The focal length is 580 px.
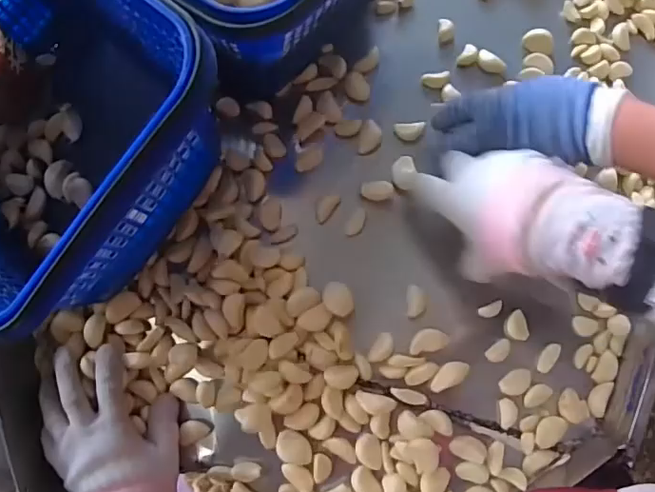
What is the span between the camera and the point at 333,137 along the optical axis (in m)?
0.52

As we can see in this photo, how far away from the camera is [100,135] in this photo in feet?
1.66

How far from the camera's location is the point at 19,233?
18.68 inches

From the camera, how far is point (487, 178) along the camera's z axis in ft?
1.29

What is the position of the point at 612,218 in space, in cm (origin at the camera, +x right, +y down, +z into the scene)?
(16.8, -1.9, 31.7)

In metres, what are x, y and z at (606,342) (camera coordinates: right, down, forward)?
(0.246, 0.085, 0.470)

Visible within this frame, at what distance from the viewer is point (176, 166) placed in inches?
15.47

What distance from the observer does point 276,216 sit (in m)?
0.50

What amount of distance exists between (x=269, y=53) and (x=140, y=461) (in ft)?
1.12

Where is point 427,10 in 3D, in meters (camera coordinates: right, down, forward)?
(0.095, -0.246, 0.565)

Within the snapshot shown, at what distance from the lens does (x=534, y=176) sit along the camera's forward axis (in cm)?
36.3

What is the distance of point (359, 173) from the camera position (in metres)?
0.52

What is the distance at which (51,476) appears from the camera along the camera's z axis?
454 mm
